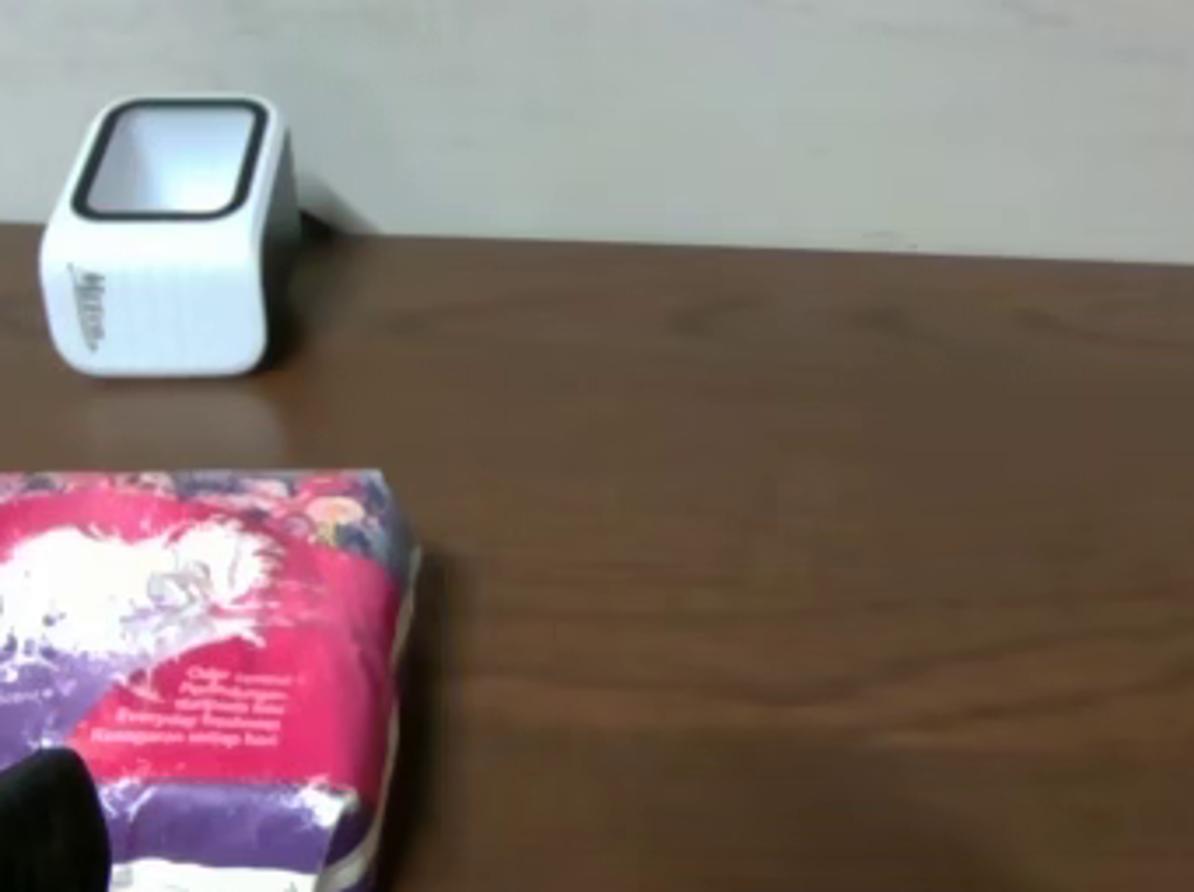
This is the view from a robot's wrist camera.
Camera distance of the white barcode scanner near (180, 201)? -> approximately 47.0 centimeters
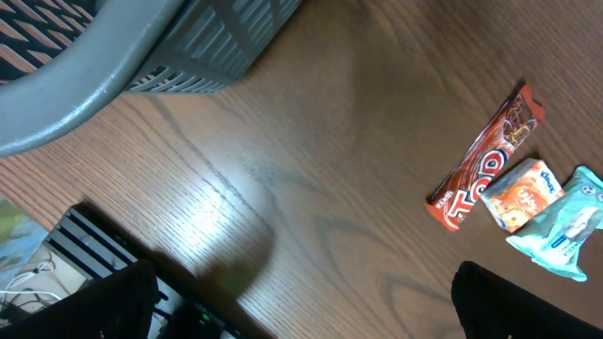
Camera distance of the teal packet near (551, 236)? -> approximately 33.6 centimeters
